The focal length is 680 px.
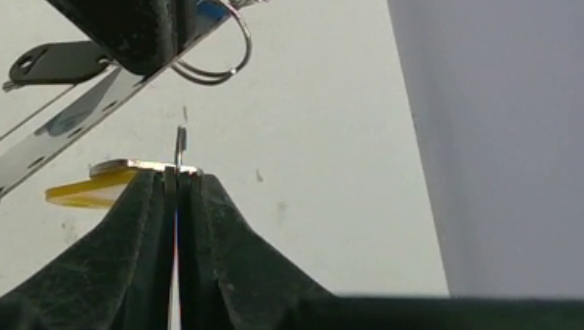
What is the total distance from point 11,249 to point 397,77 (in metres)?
0.512

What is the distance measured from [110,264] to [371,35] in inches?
27.53

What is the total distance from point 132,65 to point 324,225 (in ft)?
1.660

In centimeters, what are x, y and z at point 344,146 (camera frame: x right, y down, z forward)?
(4.9, -1.9, 68.4)

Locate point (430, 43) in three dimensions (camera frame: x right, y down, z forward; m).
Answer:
(0.160, -0.144, 0.822)

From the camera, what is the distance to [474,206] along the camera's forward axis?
2.670ft

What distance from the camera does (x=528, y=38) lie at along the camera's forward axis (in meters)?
0.753

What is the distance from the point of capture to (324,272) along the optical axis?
62.6 cm

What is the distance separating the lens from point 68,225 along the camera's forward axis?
0.424m

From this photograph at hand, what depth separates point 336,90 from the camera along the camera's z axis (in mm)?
688

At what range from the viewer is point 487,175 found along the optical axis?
0.801 m

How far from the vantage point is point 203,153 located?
528mm

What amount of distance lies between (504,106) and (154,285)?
0.739 m

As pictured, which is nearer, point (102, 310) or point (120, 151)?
point (102, 310)

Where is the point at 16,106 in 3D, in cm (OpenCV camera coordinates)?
(-17.1, -3.6, 40.3)

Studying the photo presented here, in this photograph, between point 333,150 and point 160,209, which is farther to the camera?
point 333,150

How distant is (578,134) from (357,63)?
231 millimetres

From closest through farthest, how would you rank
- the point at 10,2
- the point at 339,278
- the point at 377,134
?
the point at 10,2 → the point at 339,278 → the point at 377,134

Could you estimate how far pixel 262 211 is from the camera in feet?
1.884

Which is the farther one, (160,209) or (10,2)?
(10,2)

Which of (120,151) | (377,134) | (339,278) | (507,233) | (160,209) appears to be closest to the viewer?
(160,209)

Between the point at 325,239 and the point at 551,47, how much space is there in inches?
12.58

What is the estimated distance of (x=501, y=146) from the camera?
0.787 metres
